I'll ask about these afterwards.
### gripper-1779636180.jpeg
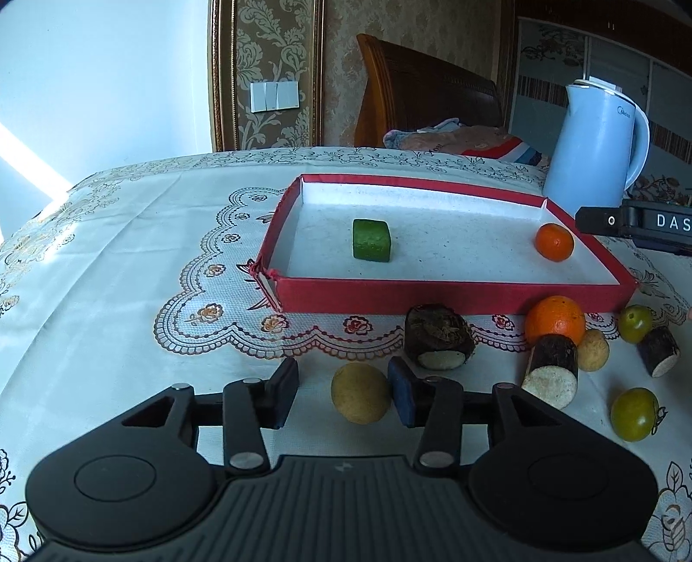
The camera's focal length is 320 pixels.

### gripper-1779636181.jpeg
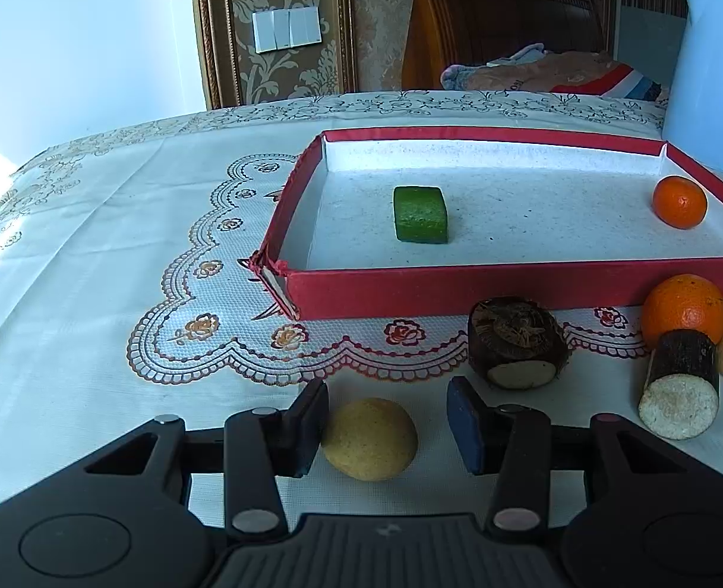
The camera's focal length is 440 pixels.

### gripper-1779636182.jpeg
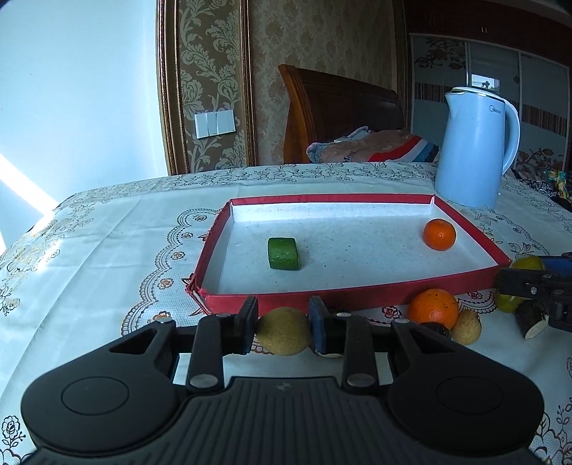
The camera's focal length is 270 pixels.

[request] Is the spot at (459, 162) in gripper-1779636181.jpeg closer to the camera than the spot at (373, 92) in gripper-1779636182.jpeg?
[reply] yes
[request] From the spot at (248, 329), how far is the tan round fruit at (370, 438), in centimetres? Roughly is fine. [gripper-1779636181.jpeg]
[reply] 10
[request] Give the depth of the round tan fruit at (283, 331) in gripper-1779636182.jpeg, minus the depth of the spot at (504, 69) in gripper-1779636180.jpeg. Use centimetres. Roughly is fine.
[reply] -205
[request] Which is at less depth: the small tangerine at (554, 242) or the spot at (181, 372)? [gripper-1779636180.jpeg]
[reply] spot at (181, 372)
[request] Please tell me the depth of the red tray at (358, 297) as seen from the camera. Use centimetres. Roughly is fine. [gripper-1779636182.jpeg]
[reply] 21
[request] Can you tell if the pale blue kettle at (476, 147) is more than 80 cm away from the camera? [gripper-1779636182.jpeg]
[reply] no
